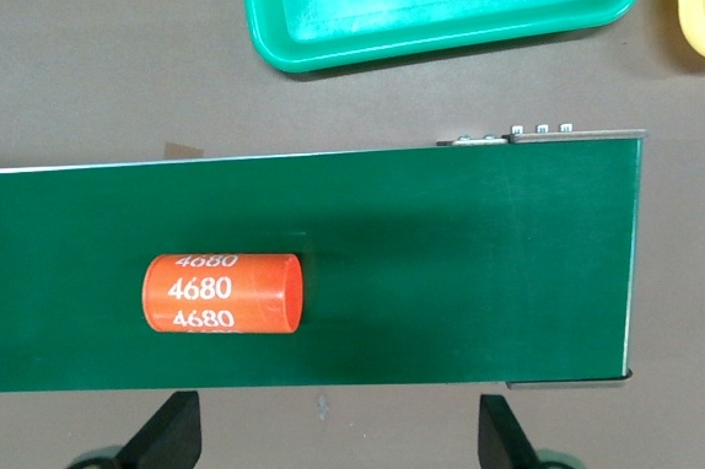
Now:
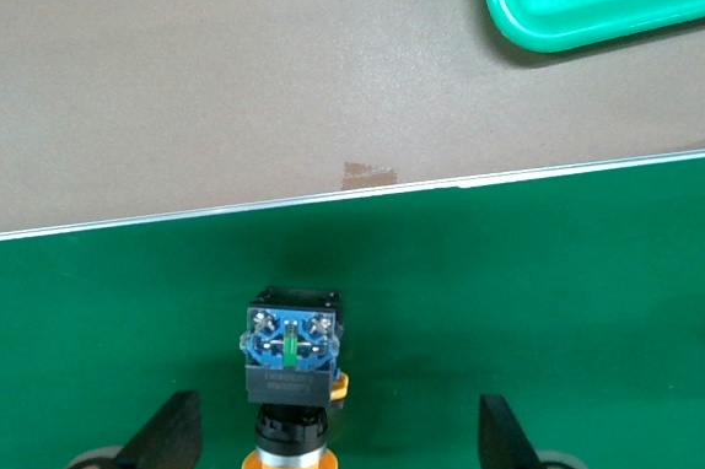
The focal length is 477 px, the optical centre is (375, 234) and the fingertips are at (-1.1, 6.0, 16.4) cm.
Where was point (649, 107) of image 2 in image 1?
[385, 116]
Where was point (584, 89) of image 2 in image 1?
[335, 99]
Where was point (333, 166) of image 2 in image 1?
[157, 143]
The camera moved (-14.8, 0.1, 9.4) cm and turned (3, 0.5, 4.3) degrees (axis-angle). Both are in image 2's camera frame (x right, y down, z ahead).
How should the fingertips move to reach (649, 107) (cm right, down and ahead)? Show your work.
Match in image 1: (385, 116)
Lens distortion: small
Without the rotation = (385, 116) rotated by (-3, -0.5, -4.3) degrees = (373, 142)
Shift in x = 373 - 649 = -276 px
Pixels from centre = 373 - 375 = -2 px
Depth = (focal length * move right - pixels from centre * move ahead) / shift = (477 * (-14.8) - (-2) * 9.4) / (-276) = (-7059.6 - (-18.8)) / (-276) = -7040.8 / (-276) = 25.5 cm
Right of the camera: about 14.8 cm
Down from the camera: about -6.9 cm
From the fingertips = (right, down, depth) - fingertips = (14.8, -6.9, 25.5) - (-1.1, 6.0, 16.4) = (15.9, -12.9, 9.1) cm
Between the fingers? no
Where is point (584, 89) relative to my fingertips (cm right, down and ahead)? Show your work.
Match in image 1: (335, 99)
Lens distortion: small
Without the rotation = (335, 99) rotated by (-3, -0.5, -4.3) degrees = (322, 129)
Shift in x = 322 - 584 = -262 px
Pixels from centre = 322 - 375 = -53 px
Depth = (focal length * move right - pixels from centre * move ahead) / shift = (477 * (-14.8) - (-53) * 9.4) / (-262) = (-7059.6 - (-498.2)) / (-262) = -6561.4 / (-262) = 25.0 cm
Right of the camera: about 11.1 cm
Down from the camera: about -7.7 cm
From the fingertips = (right, down, depth) - fingertips = (11.1, -7.7, 25.0) - (-1.1, 6.0, 16.4) = (12.2, -13.7, 8.6) cm
Between the fingers? no
